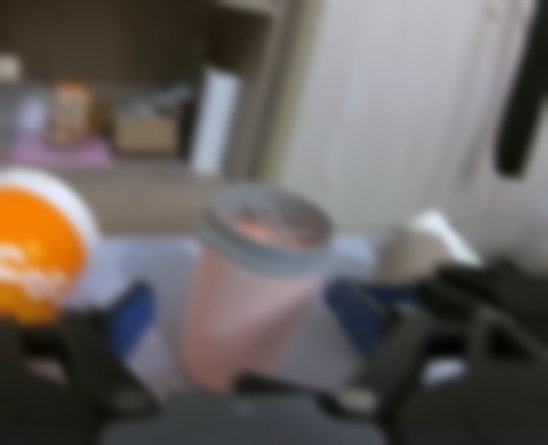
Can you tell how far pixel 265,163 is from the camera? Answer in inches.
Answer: 24.5
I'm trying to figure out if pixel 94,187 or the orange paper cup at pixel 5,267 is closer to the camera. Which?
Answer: orange paper cup at pixel 5,267
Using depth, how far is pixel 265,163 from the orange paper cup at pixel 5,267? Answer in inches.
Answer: 19.5
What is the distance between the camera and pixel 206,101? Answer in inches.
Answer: 24.8
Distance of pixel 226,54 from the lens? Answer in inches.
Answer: 27.0
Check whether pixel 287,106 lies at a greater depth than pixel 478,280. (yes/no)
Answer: Yes.
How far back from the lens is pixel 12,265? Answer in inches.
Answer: 6.4
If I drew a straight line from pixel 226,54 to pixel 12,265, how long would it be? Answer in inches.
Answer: 24.8
